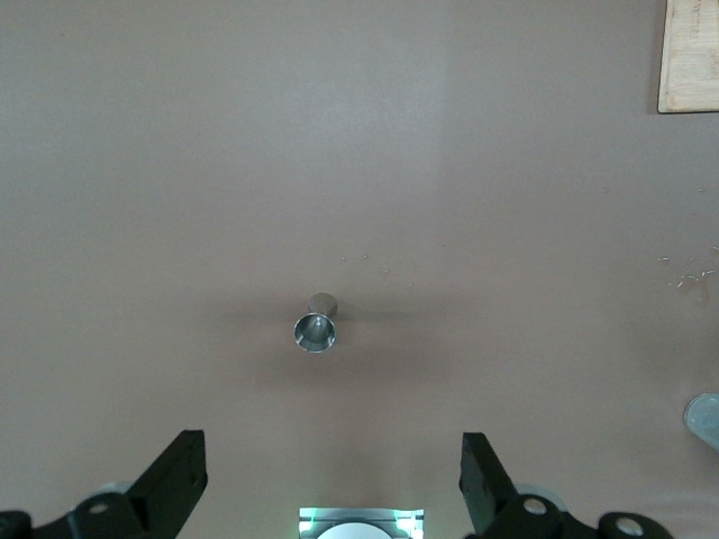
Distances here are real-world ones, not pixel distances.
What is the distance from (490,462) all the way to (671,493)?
77.9cm

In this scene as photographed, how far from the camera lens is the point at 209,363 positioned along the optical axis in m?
0.63

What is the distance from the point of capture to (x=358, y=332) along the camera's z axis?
621 mm

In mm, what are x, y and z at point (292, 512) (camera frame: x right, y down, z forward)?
(-112, 375, 680)

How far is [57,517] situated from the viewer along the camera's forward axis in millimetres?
674

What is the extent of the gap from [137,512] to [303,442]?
1.894ft

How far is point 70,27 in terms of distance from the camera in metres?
0.53

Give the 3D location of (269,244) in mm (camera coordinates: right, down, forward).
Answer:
(-129, -41, 592)

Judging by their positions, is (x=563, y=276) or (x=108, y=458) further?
(x=108, y=458)

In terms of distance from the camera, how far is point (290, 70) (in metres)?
0.55

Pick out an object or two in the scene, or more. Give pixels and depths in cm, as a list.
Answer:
- upright steel jigger (316, 329): 52.3 cm

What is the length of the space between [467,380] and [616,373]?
8.74 inches

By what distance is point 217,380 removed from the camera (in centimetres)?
63.2

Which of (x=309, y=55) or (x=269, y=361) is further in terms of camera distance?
(x=269, y=361)

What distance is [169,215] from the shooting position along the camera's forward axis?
1.907 ft

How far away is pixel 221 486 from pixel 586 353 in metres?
0.59

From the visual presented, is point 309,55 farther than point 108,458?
No

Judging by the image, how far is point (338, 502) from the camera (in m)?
0.68
